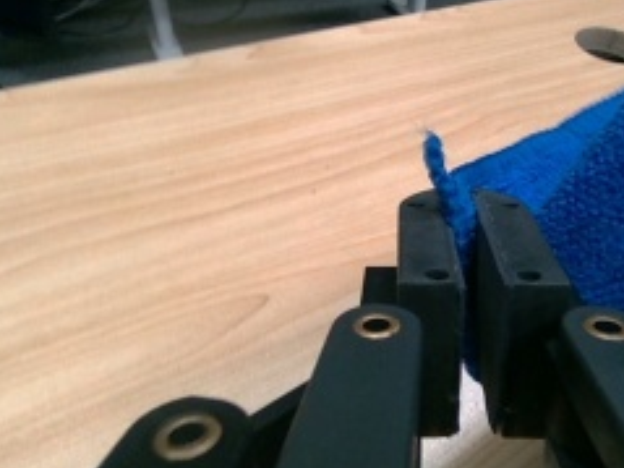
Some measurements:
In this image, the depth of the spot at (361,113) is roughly 0.287 m.
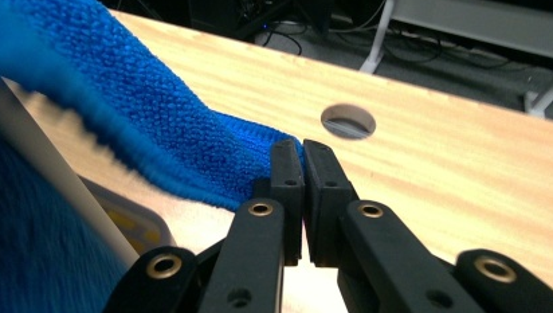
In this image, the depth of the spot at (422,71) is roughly 1.491 m.
